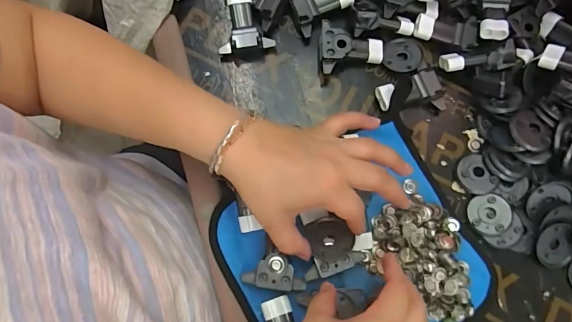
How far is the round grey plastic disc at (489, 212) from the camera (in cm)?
37.1
